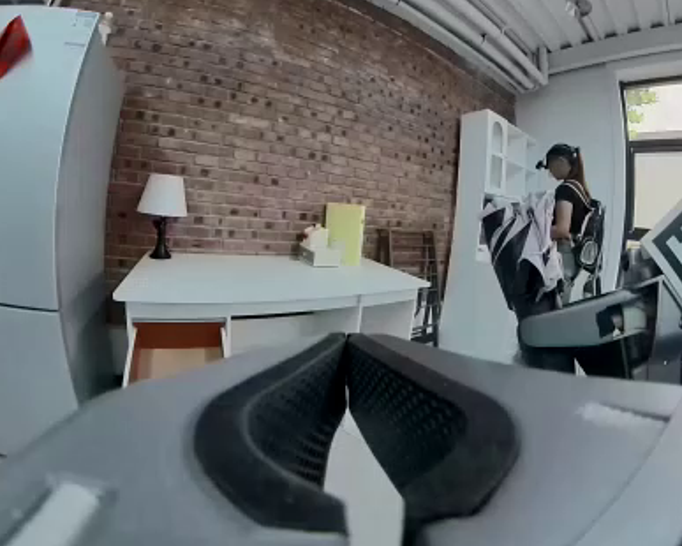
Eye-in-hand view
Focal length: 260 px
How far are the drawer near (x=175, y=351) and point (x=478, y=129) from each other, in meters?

2.30

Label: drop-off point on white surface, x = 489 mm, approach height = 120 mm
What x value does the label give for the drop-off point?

The label gives an x value of 489 mm.

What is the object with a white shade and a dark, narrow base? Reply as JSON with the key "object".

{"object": "table lamp"}

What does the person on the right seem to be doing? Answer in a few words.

Possibly handling or sorting clothes

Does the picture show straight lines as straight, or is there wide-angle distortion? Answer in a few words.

Noticeable wide-angle distortion

